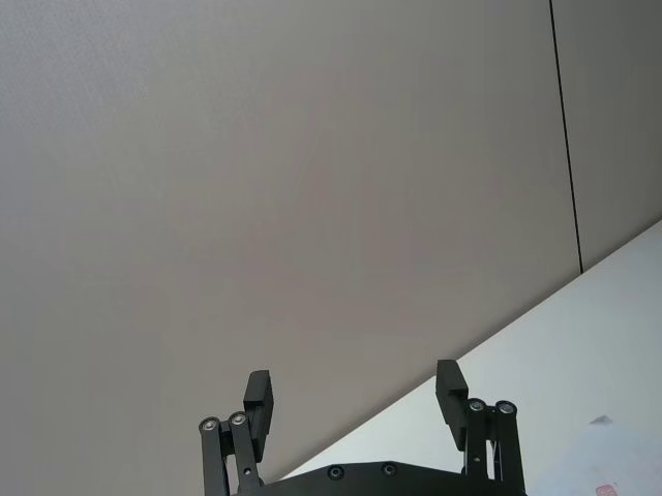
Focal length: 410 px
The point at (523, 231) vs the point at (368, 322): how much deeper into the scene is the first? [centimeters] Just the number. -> 8.8
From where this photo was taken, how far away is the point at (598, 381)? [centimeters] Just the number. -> 36.6
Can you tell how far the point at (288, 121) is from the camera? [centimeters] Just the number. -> 33.1
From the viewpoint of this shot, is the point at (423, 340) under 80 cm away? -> Yes.
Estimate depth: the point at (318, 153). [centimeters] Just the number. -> 34.8
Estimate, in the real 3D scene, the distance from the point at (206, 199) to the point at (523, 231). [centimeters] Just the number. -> 37.2
